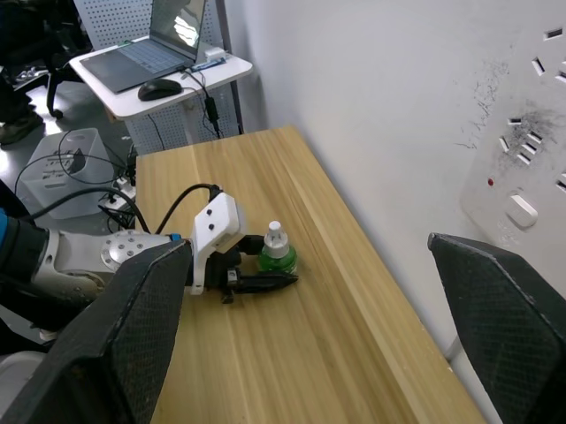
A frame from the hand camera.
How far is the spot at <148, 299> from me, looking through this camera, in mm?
~72 mm
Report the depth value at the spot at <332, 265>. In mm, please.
~416 mm
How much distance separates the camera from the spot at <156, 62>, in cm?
~99.0 cm
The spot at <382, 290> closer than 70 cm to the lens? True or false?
True
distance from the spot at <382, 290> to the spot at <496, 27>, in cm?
~27.5 cm
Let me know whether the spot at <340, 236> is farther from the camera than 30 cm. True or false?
True
